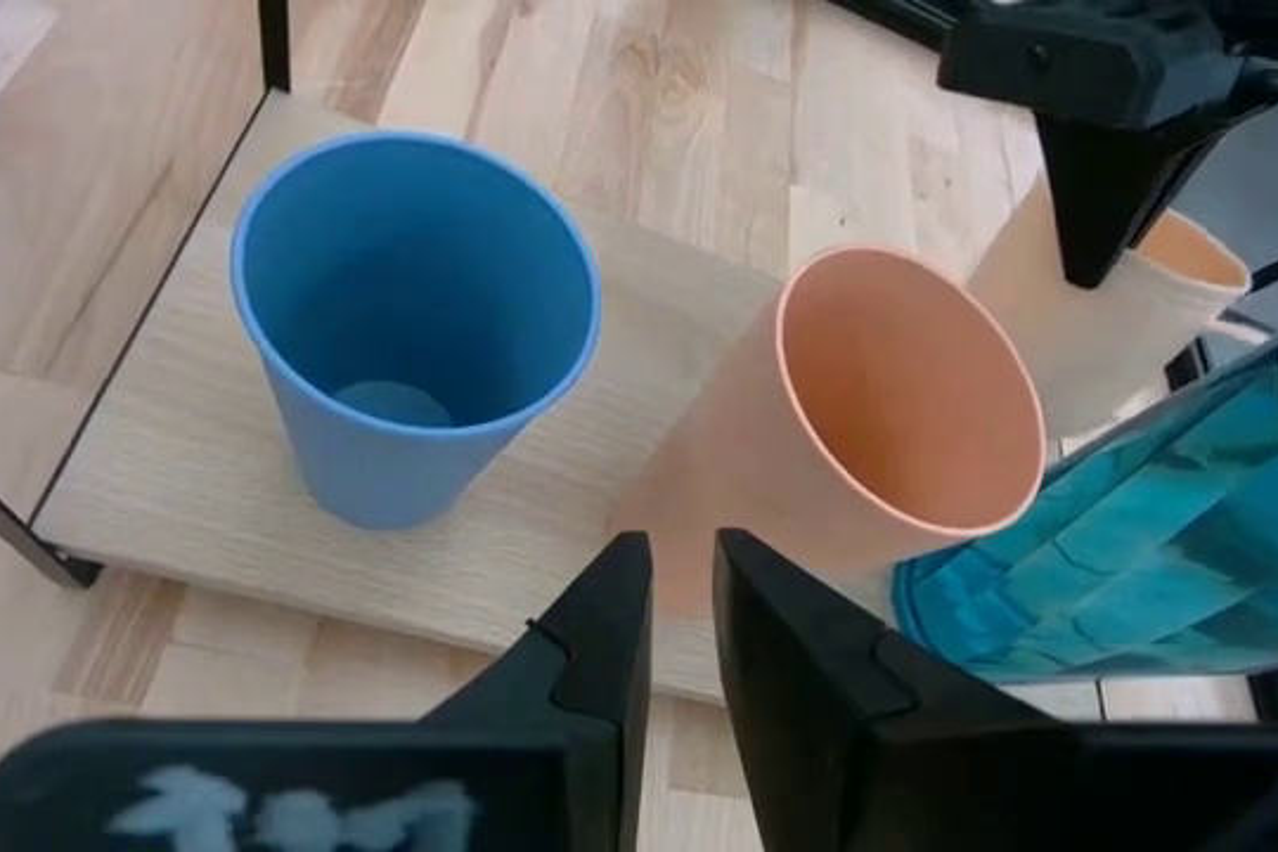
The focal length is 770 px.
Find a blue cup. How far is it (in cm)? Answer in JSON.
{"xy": [412, 320], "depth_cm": 24.2}
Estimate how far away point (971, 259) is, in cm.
49.6
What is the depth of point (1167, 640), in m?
0.216
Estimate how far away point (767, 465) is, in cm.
17.5
